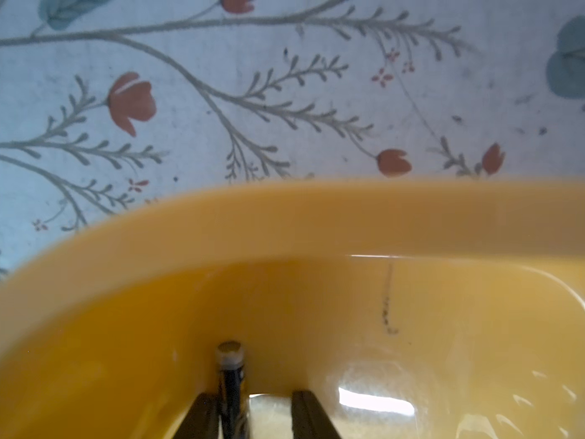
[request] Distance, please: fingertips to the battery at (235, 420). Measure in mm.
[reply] 11mm
